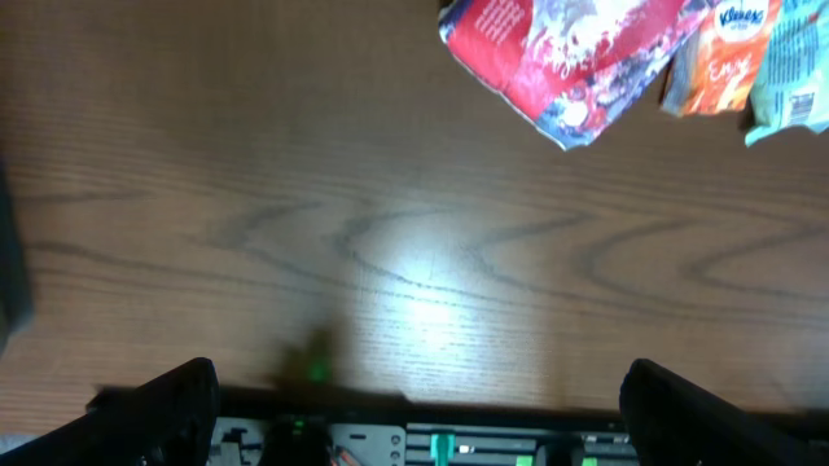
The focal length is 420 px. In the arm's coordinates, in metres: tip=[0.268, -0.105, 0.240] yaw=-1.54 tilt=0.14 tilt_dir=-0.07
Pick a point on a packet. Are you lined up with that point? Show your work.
Packet: pixel (718, 60)
Going straight down, the gripper lands at: (412, 176)
Gap right in the image ≈ 0.196 m
Gap up in the image ≈ 0.087 m
Image right, in the arm's axes = (cos(yaw), sin(yaw)) = (cos(-1.54), sin(-1.54)) = (0.031, -1.000)
Image up, in the arm's axes = (-sin(yaw), cos(yaw)) = (1.000, 0.031)
Move = gap right × image right + gap up × image up = 0.196 × (0.031, -1.000) + 0.087 × (1.000, 0.031) = (0.093, -0.193) m
Target = tip + move = (0.268, -0.105) + (0.093, -0.193) = (0.361, -0.298) m
Distance to move = √(0.093² + (-0.193)²) = 0.214 m
Lined up (within 0.02 m)? 0.214 ≥ 0.02, so no
